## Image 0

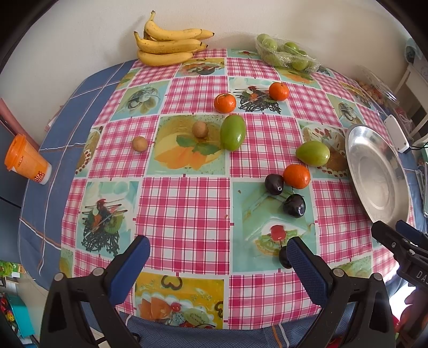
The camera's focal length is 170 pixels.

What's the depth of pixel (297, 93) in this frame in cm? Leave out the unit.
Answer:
28.9
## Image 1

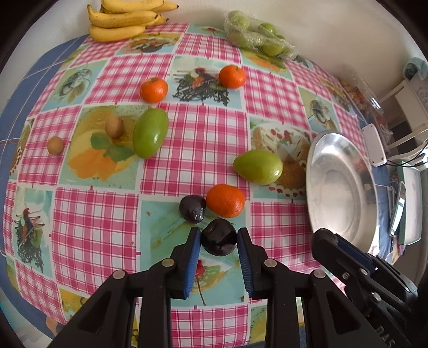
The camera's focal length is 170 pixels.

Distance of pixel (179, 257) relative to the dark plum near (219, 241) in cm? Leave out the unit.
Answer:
4.4
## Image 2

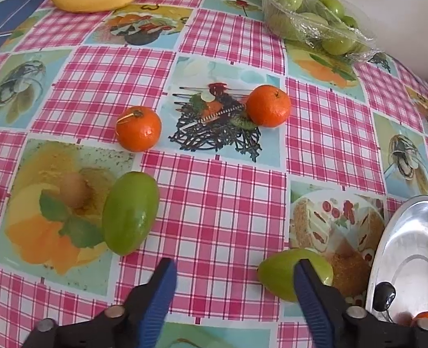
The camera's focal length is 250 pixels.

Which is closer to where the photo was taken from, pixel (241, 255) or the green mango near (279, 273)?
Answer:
green mango near (279, 273)
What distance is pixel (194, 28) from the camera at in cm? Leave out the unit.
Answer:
28.3
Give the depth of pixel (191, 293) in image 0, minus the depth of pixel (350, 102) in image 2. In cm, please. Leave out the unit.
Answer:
-10.6
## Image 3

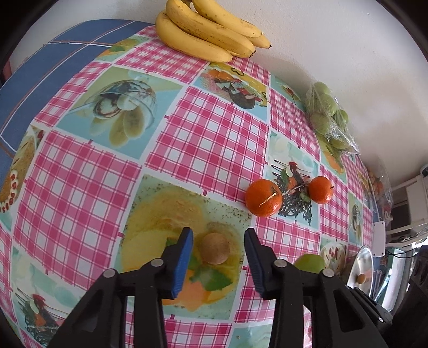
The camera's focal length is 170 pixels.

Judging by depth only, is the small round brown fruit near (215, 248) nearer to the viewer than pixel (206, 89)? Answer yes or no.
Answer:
yes
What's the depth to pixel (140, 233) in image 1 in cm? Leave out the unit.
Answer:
15.1
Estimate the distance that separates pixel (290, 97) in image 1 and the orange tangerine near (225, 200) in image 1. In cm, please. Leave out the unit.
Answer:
24.4
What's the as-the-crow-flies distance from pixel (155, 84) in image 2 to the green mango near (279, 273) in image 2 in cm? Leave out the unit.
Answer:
20.4
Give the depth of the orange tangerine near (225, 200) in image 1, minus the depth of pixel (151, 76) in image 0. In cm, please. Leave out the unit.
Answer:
-17.2
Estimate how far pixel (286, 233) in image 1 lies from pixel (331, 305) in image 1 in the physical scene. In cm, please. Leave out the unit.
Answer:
14.8
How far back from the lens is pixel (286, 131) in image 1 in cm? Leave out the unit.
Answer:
22.4
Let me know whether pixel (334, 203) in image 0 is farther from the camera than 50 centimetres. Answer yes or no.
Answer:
no
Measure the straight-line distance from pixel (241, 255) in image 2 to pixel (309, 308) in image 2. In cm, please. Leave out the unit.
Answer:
9.9
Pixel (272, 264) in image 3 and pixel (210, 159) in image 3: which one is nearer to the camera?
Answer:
pixel (272, 264) in image 3
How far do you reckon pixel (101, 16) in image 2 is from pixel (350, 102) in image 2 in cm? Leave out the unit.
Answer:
35.8
